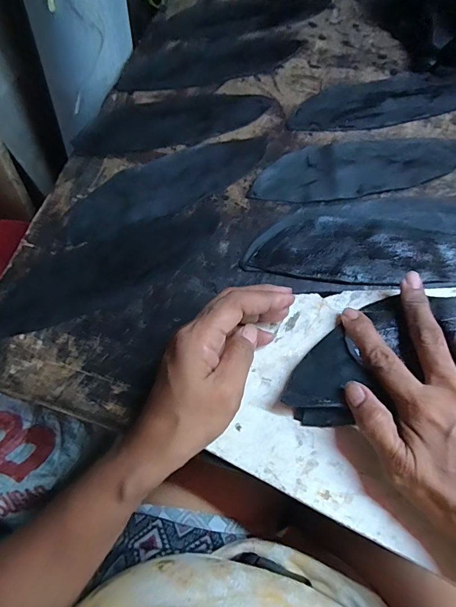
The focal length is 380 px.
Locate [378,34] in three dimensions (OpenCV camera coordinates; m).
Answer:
(0.180, -0.322, 0.455)

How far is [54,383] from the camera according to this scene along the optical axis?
0.312 metres

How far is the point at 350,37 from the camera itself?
456 millimetres

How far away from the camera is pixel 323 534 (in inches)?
13.50

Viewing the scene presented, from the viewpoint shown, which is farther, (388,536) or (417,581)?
(417,581)

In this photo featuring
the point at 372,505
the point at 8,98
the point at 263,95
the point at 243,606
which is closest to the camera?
the point at 243,606

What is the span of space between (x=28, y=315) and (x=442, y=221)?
1.260ft

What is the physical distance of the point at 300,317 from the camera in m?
0.305

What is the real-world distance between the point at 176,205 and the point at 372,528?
31.1 cm

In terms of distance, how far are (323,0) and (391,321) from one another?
17.53 inches

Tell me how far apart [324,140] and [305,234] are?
0.120 meters

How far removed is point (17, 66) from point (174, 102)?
11.21 inches

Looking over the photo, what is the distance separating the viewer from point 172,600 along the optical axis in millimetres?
232

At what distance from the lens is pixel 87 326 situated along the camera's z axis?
0.330 metres

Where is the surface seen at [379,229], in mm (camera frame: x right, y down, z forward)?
(139, -69, 351)

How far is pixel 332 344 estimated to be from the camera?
285mm

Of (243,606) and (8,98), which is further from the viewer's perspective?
(8,98)

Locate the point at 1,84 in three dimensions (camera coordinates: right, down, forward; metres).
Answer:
(-0.312, -0.302, 0.525)

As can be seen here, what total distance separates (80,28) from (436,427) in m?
0.513

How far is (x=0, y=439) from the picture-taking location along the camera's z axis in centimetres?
58.4

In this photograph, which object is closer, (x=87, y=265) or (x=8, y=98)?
(x=87, y=265)

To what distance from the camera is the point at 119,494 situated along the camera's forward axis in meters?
0.232

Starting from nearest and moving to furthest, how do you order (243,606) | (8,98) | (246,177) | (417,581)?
(243,606) → (417,581) → (246,177) → (8,98)
